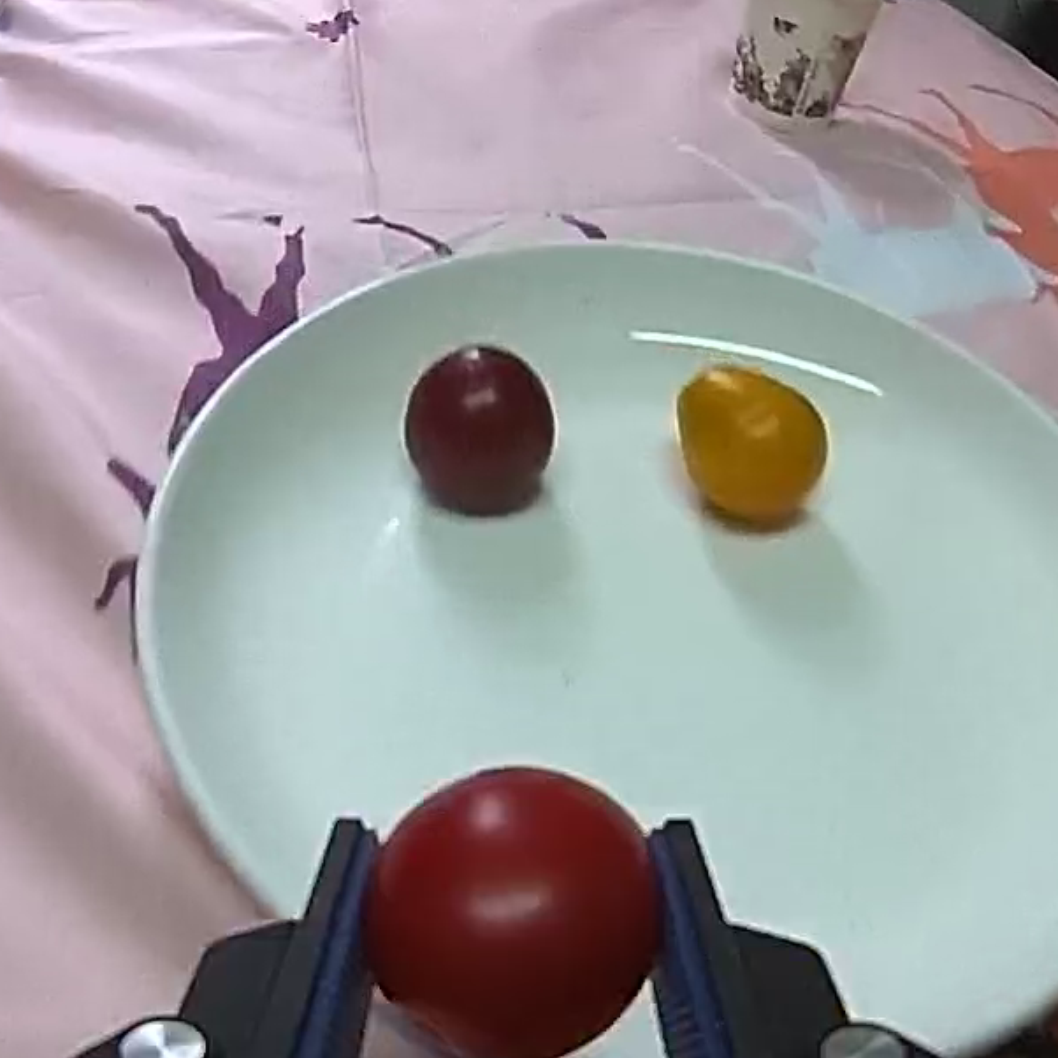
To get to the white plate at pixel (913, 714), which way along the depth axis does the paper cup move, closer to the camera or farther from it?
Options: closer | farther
closer
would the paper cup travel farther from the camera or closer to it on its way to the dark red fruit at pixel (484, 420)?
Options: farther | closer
closer
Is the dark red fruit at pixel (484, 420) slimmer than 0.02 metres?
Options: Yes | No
No
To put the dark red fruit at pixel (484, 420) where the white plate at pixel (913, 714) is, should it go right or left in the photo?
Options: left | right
right
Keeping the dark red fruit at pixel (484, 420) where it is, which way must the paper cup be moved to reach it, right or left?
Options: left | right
left
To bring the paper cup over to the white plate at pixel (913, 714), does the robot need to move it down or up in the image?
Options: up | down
down
